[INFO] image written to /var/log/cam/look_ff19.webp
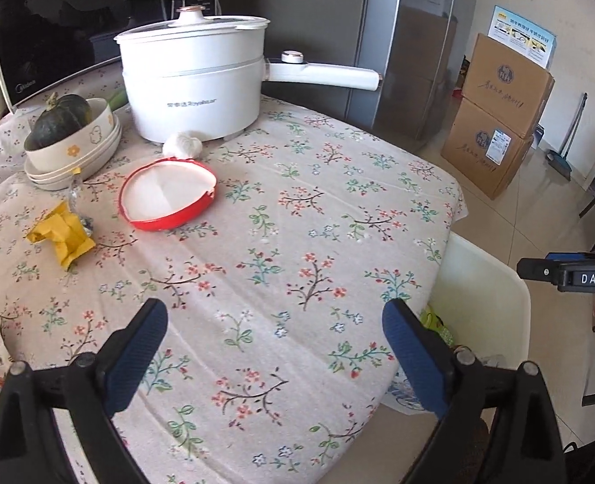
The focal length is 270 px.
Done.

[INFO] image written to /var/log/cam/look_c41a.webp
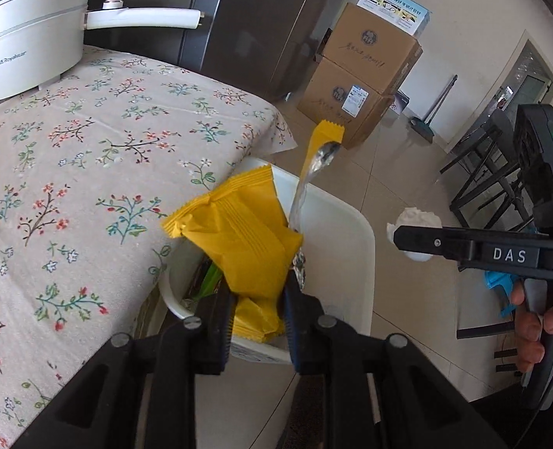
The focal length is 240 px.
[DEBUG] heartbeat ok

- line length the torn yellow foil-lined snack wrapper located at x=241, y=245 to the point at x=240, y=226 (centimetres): 1.0
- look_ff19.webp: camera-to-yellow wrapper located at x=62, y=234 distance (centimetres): 18.9
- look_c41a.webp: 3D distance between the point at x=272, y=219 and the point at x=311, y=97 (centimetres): 105.7
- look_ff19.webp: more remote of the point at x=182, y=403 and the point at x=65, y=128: point at x=65, y=128
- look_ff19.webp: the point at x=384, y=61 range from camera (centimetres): 42.3
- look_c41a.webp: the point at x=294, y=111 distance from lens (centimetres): 103.0
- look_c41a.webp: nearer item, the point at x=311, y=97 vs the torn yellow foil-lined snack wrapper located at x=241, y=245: torn yellow foil-lined snack wrapper located at x=241, y=245
